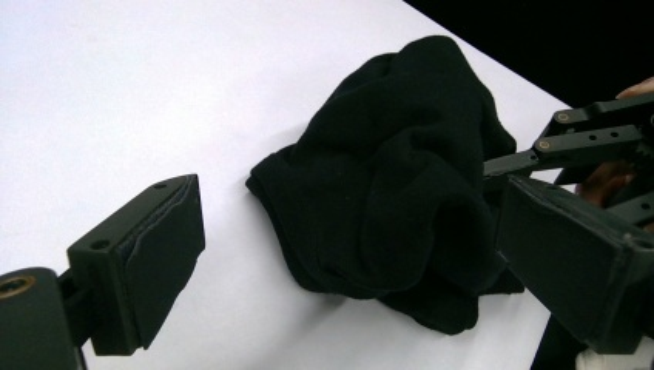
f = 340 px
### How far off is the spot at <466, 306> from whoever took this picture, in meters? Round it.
0.18 meters

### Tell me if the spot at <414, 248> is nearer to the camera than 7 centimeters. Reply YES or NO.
NO

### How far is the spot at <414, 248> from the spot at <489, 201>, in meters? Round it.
0.08 meters

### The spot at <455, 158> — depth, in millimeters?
155 millimeters

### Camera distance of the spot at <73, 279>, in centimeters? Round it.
6 centimeters

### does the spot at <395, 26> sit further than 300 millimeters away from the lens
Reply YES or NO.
YES

